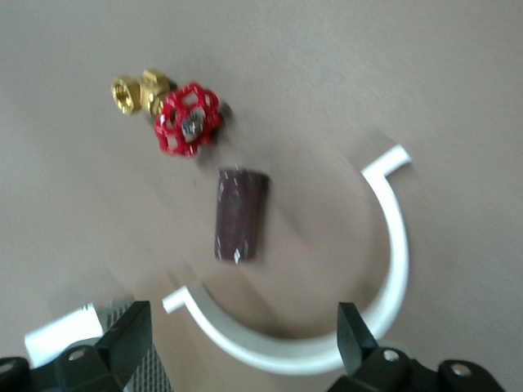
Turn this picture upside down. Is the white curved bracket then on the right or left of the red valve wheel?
Left
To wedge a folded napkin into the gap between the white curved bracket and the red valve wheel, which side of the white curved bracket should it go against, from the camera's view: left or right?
Left
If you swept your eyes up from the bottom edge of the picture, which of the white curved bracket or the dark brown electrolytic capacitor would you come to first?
The white curved bracket
